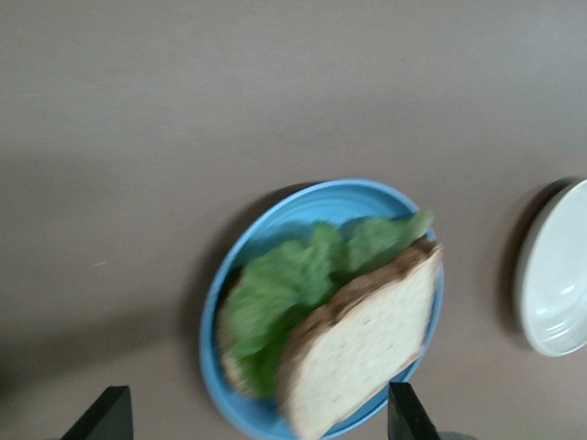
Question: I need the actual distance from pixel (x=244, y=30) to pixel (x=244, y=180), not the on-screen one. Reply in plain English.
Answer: The straight-line distance between pixel (x=244, y=30) and pixel (x=244, y=180) is 91 millimetres.

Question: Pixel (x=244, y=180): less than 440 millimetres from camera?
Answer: Yes.

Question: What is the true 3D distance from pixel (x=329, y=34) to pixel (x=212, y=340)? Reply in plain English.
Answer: A straight line from pixel (x=329, y=34) to pixel (x=212, y=340) would be 215 millimetres long.

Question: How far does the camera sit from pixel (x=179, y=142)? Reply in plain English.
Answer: The photo places pixel (x=179, y=142) at a depth of 259 millimetres.

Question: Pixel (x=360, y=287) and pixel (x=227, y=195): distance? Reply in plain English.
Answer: In the real scene, pixel (x=360, y=287) and pixel (x=227, y=195) are separated by 103 millimetres, point to point.

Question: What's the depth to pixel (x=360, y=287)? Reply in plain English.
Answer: In this image, the depth of pixel (x=360, y=287) is roughly 270 millimetres.

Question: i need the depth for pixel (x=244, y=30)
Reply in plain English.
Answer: Pixel (x=244, y=30) lies at roughly 265 millimetres from the camera.

